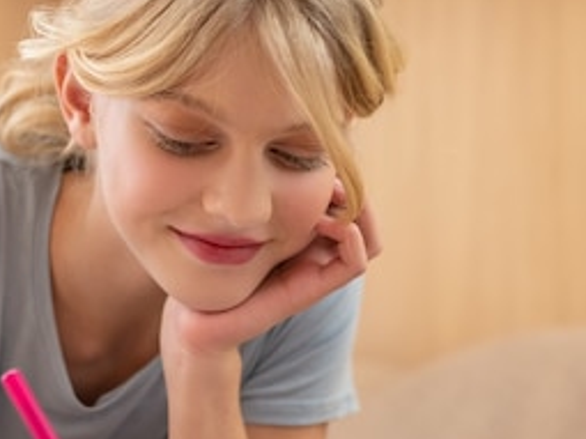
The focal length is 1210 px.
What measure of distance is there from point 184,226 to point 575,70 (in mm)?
1754

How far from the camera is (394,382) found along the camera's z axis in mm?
2151

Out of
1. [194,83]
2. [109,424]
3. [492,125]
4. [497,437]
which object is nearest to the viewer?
[194,83]

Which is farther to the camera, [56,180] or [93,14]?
[56,180]

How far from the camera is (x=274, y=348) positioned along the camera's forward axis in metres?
1.10

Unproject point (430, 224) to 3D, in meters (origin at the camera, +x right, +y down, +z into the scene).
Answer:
(0.29, 0.01, 2.57)

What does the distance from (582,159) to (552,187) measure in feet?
0.26

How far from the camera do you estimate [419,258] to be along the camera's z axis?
2568mm

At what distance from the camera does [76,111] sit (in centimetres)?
97

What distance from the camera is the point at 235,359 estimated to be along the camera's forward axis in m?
0.98

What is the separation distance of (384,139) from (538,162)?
327mm

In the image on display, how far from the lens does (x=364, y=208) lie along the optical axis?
3.33 feet

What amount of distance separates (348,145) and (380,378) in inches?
55.8

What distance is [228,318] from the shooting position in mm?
948

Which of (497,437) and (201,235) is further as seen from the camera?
(497,437)

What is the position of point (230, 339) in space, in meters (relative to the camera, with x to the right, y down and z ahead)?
(-0.05, 0.09, 0.96)

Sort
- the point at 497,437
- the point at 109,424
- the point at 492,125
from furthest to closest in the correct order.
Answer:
the point at 492,125
the point at 497,437
the point at 109,424

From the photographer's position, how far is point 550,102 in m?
2.50

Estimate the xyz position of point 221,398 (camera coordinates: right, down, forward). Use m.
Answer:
(-0.06, 0.14, 0.97)

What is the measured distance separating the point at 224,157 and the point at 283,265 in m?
0.17

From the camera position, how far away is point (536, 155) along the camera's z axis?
250 centimetres

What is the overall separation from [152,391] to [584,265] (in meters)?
1.53

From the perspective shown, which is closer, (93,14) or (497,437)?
(93,14)
